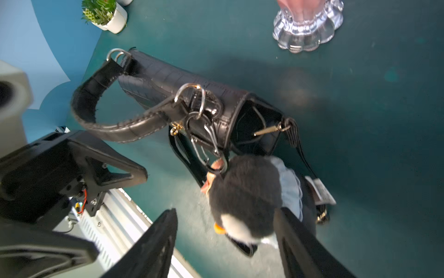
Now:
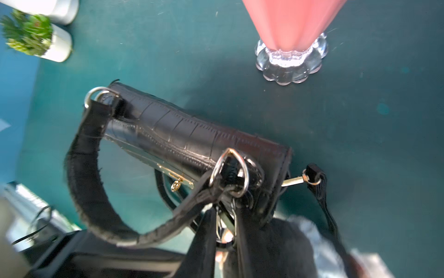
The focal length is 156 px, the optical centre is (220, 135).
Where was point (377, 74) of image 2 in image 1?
[389, 44]
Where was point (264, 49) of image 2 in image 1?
[281, 20]
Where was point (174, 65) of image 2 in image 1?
[203, 36]
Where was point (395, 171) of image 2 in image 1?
[395, 137]
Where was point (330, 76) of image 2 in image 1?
[341, 46]
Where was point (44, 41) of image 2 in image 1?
[108, 13]
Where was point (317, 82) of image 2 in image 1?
[328, 51]
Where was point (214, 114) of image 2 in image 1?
[228, 77]
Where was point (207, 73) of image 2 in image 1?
[229, 42]
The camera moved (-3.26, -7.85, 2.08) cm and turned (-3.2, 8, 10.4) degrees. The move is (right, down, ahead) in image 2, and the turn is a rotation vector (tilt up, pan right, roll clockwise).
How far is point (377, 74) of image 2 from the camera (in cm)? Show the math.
Match in image 1: (389, 44)
Lens distortion: small, but non-square pixels can throw off triangulation
Depth by eye ≈ 18.6 cm
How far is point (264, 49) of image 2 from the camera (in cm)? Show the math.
Match in image 1: (281, 20)
Lens distortion: small, but non-square pixels can throw off triangulation
Depth by eye ≈ 21.7 cm
